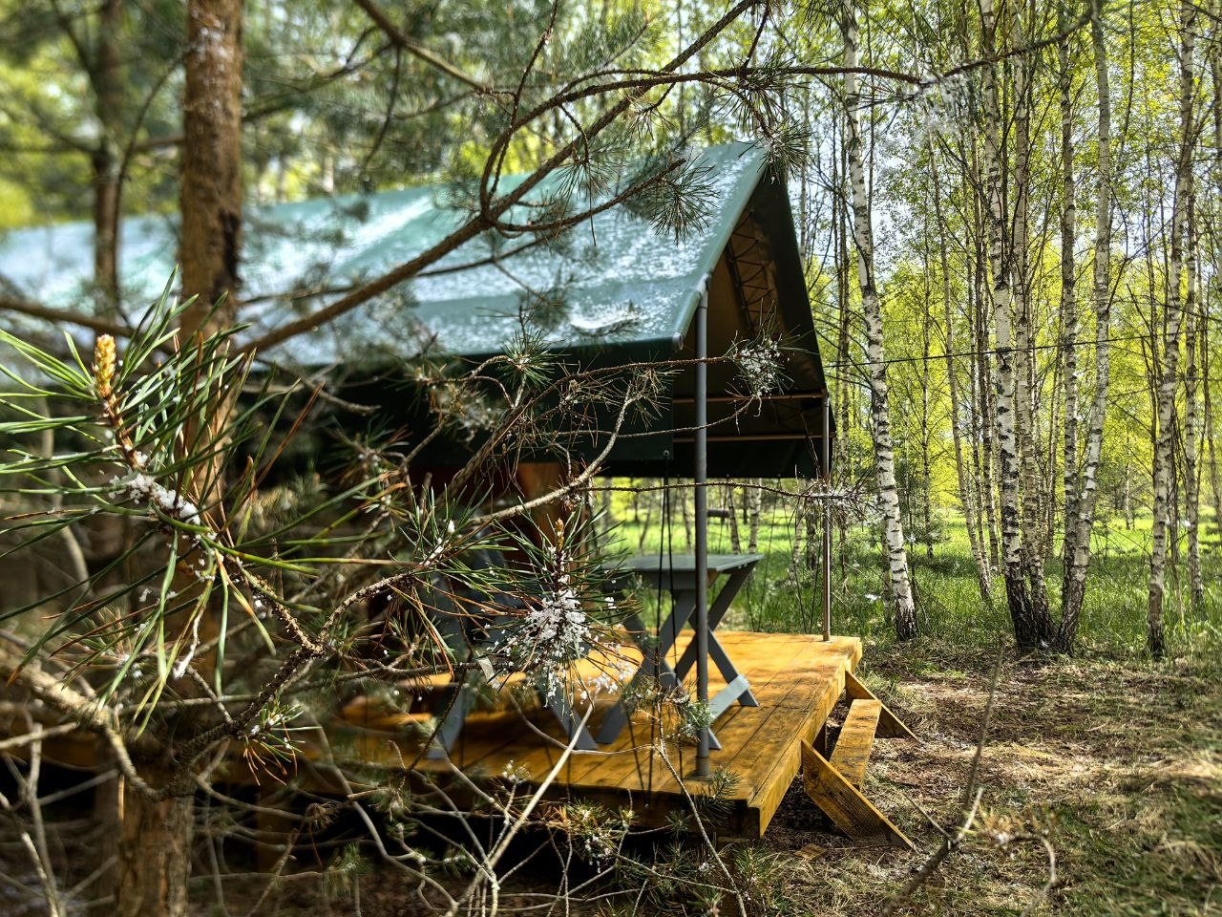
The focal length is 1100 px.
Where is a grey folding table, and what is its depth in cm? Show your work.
Pixel: (684, 612)
Opposite edges: (612, 740), (693, 554)
Size in pixels = sqrt((693 - 612)^2 + (740 - 554)^2) = 203 px
Actual size ≈ 86.2 cm
Depth = focal length * actual size / size in pixels = 1100 * 86.2 / 203 = 467.1 cm
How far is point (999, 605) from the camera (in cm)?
294.7
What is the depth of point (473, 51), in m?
5.490
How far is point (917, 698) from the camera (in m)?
3.042
